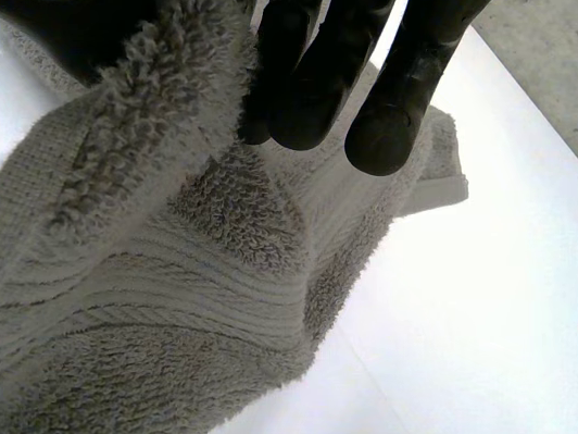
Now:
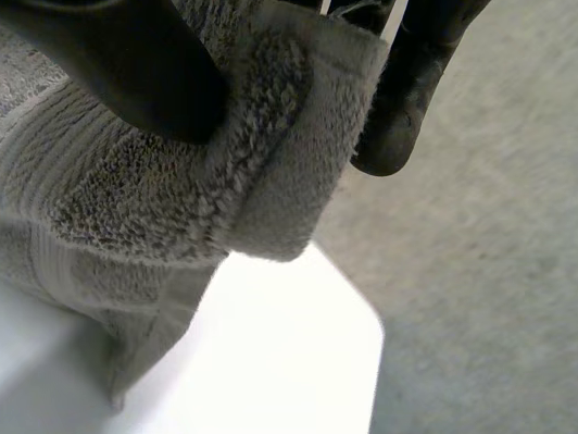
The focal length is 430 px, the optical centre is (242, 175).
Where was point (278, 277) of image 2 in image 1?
[559, 211]
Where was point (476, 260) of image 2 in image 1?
out of view
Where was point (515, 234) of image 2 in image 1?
out of view
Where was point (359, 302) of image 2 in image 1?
out of view
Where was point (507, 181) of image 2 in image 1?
out of view
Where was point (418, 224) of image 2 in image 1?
out of view
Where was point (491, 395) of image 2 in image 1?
out of view
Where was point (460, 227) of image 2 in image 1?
out of view
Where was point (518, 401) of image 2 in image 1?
out of view
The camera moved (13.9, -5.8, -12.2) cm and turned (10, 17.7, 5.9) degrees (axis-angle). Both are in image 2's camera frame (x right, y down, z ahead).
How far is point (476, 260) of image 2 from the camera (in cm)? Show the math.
Same point in image 1: out of view, so can't triangulate
Estimated depth: about 70.0 cm
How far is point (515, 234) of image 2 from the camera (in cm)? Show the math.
Same point in image 1: out of view, so can't triangulate
Estimated depth: about 66.7 cm
